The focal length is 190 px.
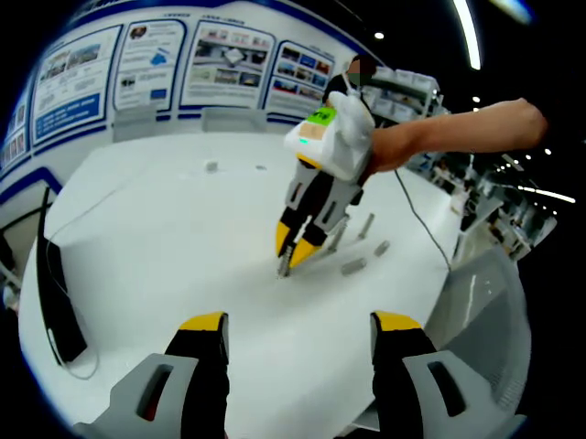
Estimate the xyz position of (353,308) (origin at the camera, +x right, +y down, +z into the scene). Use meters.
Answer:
(0.083, 0.121, 0.250)

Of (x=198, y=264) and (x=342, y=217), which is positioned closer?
(x=342, y=217)

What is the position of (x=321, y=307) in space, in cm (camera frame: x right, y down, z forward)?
(3.5, 11.2, 24.2)

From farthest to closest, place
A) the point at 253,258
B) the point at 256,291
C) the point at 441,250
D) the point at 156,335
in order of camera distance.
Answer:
the point at 441,250 > the point at 253,258 > the point at 256,291 > the point at 156,335

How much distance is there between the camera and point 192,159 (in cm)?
55.1

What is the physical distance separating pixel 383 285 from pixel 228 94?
2.286 m

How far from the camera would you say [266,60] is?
1.657 m

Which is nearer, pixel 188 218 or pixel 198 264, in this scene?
pixel 198 264

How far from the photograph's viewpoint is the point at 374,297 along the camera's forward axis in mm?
274

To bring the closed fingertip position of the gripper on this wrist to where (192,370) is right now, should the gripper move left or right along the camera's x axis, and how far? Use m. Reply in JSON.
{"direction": "left", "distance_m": 0.038}

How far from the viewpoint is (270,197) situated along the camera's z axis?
0.454 meters

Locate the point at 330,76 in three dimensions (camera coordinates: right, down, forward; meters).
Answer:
(0.502, -2.181, 2.231)

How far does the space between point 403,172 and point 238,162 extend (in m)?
1.300

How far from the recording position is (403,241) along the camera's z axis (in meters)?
0.439

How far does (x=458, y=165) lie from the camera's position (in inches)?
157.89

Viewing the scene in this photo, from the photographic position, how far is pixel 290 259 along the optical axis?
25.4 centimetres

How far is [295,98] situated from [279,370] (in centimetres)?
275.8

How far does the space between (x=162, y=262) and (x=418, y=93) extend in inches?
116.77

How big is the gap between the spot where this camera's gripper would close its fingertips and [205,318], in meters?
0.060

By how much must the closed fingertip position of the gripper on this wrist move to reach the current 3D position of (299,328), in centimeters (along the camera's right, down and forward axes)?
(0.1, 6.8, 9.4)

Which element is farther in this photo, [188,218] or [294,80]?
[294,80]

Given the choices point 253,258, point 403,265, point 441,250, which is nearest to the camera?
point 253,258

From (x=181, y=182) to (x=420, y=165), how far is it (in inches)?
149.52

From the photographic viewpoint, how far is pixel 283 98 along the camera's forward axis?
2.129 m

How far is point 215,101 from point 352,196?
2196 mm

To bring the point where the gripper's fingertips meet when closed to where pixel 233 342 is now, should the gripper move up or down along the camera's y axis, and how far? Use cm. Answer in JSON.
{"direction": "down", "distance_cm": 7.1}

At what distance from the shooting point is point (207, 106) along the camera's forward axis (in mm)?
1669
